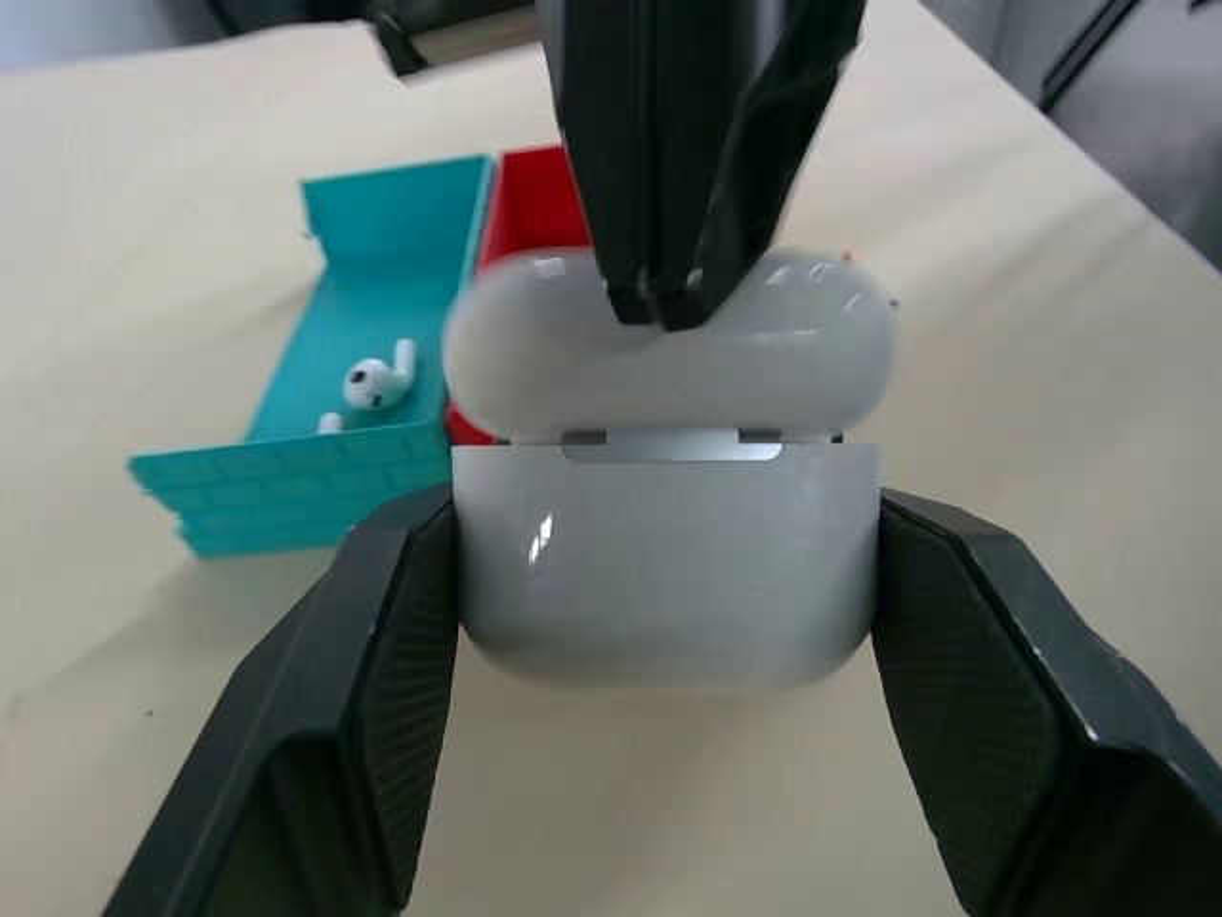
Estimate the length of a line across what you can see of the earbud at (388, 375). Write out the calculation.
True size: about 2.7 cm
Edge pixels: (345, 400), (415, 361)
Apparent size = sqrt((415 - 345)^2 + (400 - 361)^2) = 80 px
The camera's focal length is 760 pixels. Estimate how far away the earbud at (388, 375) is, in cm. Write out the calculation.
Distance from the camera = focal length * true size / apparent size = 760 * 2.7 / 80 = 25.6 cm
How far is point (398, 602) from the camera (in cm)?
7.0
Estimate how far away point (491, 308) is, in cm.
8.4
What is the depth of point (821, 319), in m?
0.081
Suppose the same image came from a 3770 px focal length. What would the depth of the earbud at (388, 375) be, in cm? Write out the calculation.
Distance from the camera = focal length * true size / apparent size = 3770 * 2.7 / 80 = 127.2 cm
